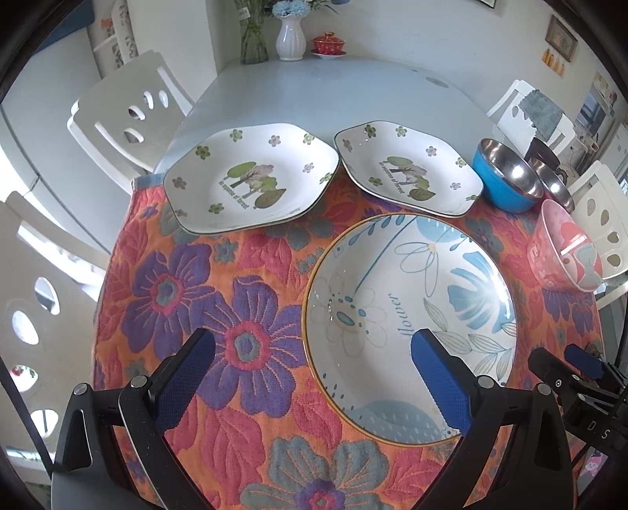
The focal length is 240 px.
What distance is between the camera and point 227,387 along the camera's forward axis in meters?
0.16

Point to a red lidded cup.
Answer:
[328, 42]

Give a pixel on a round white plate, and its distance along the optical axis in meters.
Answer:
[408, 306], 0.194 meters

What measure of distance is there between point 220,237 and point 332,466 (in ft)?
0.75

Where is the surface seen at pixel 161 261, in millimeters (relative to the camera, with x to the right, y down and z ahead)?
(-152, 0, 211)

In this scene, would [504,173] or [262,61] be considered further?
[262,61]

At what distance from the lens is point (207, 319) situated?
188 millimetres

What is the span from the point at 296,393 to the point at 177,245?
0.18 meters

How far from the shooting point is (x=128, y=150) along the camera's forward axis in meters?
0.31

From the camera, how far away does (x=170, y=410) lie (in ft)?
0.20

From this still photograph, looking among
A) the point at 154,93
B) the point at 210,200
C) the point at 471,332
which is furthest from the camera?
the point at 154,93

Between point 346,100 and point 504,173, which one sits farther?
point 346,100

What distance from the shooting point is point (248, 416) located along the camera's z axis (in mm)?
153

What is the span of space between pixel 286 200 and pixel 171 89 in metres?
0.53

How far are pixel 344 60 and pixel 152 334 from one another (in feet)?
2.82

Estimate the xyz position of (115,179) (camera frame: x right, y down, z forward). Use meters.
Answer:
(-0.338, -0.140, 0.294)

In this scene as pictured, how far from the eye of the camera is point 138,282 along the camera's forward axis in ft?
0.65

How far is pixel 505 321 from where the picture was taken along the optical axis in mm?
168

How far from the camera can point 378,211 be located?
24.9cm
